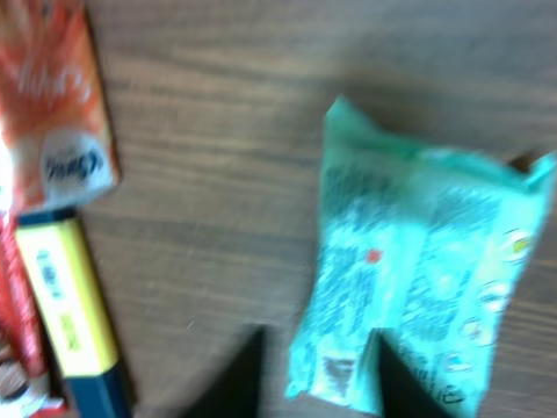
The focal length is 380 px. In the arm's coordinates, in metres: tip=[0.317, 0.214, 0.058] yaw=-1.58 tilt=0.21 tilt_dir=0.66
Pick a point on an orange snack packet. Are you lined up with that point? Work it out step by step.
Orange snack packet: pixel (43, 167)
Spot straight below the gripper: (338, 273)
Gap right in the image ≈ -0.100 m
Gap up in the image ≈ 0.037 m
Image right, in the arm's axes = (cos(yaw), sin(yaw)) = (cos(-1.58), sin(-1.58)) = (-0.009, -1.000)
Image up, in the arm's axes = (-sin(yaw), cos(yaw)) = (1.000, -0.009)
Move = gap right · image right + gap up · image up = -0.100 · (-0.009, -1.000) + 0.037 · (1.000, -0.009) = (0.038, 0.100) m
Goal = tip + move = (0.317, 0.214) + (0.038, 0.100) = (0.355, 0.314) m
Distance to move = √(0.038² + 0.100²) = 0.107 m
Lined up (within 0.02 m)? 0.107 ≥ 0.02, so no
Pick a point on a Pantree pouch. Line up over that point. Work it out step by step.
Pantree pouch: pixel (433, 214)
Spot straight below the gripper: (338, 273)
Gap right in the image ≈ 0.030 m
Gap up in the image ≈ 0.024 m
Image right, in the arm's axes = (cos(yaw), sin(yaw)) = (cos(-1.58), sin(-1.58)) = (-0.009, -1.000)
Image up, in the arm's axes = (-sin(yaw), cos(yaw)) = (1.000, -0.009)
Move = gap right · image right + gap up · image up = 0.030 · (-0.009, -1.000) + 0.024 · (1.000, -0.009) = (0.024, -0.030) m
Goal = tip + move = (0.317, 0.214) + (0.024, -0.030) = (0.341, 0.184) m
Distance to move = √(0.024² + (-0.030)²) = 0.038 m
Lined up before the move (within 0.02 m)? 0.038 ≥ 0.02, so no
